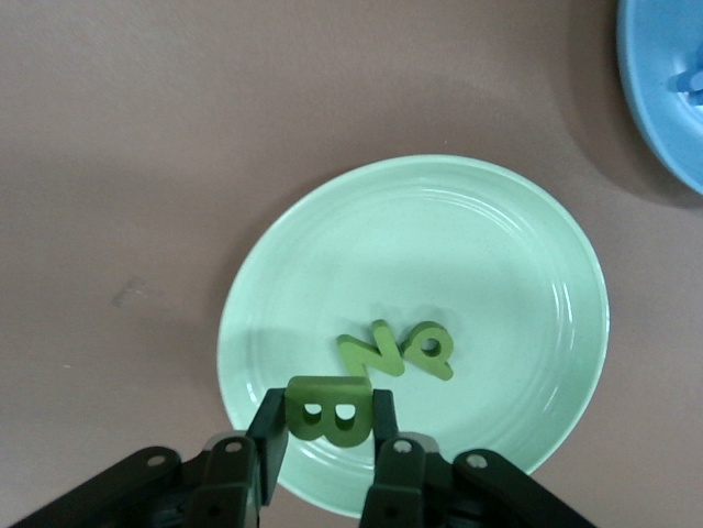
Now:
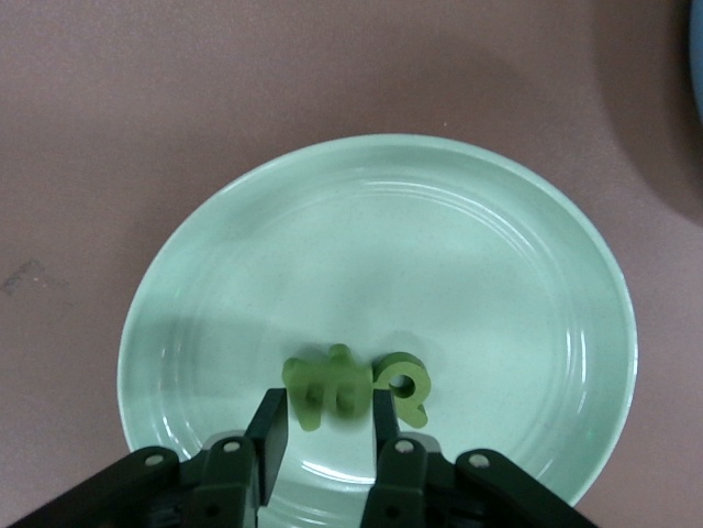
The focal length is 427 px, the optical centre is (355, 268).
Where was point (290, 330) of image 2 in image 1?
[340, 312]
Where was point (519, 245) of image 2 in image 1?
[510, 229]
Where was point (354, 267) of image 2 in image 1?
[386, 258]
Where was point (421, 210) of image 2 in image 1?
[433, 209]
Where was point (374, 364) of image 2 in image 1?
[407, 332]
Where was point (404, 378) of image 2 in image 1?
[432, 341]
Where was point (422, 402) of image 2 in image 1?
[447, 359]
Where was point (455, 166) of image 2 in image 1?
[458, 174]
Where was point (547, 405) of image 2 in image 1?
[545, 352]
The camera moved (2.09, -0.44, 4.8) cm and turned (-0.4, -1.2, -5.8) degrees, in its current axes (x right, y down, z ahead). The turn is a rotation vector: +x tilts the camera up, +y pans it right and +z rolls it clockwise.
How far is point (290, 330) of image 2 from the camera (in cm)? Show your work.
In image 1: (340, 312)
Lens distortion: small
Corrected for the turn = (340, 312) rotated by (0.4, 1.2, 5.8) degrees = (345, 308)
Parallax in x = 345 - 290 = 55 px
Pixels from centre = 345 - 355 = -10 px
Depth = (focal length * move right - pixels from centre * move ahead) / parallax = (427 * 2.09 - (-10) * 4.8) / 55 = (892.43 - (-48)) / 55 = 940.43 / 55 = 17.1 cm
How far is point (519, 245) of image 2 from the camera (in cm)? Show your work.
In image 1: (510, 229)
Lens distortion: small
Corrected for the turn = (510, 229) rotated by (0.4, 1.2, 5.8) degrees = (524, 242)
Parallax in x = 524 - 519 = 5 px, too small to triangulate
Estimated depth ~ 16.6 cm
